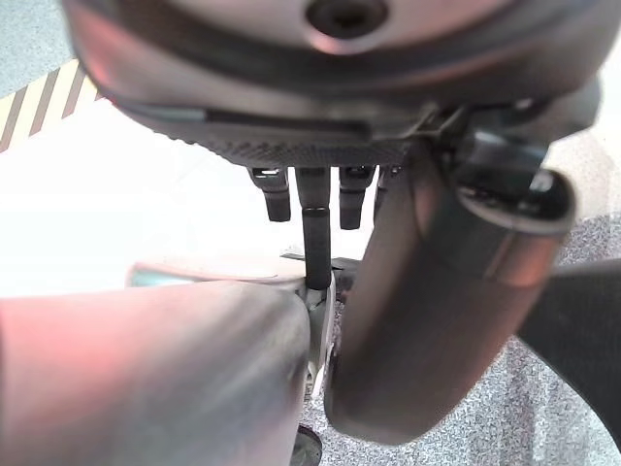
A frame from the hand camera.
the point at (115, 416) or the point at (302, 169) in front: point at (115, 416)
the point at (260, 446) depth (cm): 8.5
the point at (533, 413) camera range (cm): 50.0
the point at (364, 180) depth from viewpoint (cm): 16.4
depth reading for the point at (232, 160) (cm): 8.3
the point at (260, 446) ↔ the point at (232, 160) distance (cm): 8.2
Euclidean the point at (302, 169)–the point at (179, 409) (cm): 7.8
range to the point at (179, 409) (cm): 6.1
